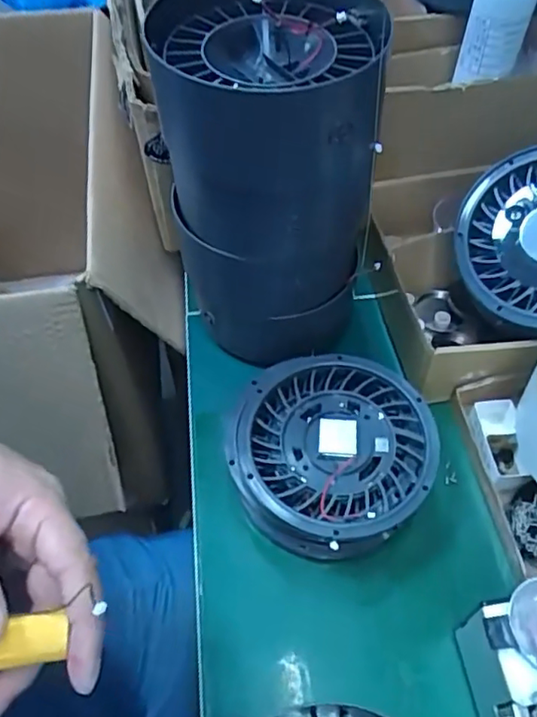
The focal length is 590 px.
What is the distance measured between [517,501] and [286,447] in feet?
0.571

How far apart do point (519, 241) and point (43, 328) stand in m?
0.374

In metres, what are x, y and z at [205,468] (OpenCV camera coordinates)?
(-0.048, 0.084, 0.458)

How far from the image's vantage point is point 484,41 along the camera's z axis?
0.448 metres

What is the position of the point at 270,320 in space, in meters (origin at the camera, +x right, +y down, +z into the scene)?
(0.002, -0.029, 0.452)

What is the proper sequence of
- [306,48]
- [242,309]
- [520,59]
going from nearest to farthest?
[306,48] → [242,309] → [520,59]

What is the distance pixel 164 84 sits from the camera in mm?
330

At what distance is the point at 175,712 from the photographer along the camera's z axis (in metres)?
0.522

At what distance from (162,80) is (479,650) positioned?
387mm

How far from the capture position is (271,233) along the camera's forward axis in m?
0.374

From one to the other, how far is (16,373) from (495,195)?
0.410m

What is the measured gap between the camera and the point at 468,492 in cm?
44.0

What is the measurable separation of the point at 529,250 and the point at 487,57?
6.51 inches

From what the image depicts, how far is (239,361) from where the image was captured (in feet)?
1.681

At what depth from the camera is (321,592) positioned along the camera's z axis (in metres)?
0.410

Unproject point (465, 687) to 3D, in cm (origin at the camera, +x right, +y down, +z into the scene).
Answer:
(12.1, 20.0, 36.2)

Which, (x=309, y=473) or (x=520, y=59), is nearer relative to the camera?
(x=309, y=473)

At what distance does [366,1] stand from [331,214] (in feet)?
0.420

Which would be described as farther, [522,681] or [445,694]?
[445,694]

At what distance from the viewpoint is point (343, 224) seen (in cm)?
39.3

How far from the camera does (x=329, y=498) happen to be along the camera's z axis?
0.391 m

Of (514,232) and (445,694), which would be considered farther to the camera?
(514,232)

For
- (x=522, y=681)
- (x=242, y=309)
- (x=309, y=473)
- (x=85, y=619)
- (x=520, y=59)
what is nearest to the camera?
(x=85, y=619)
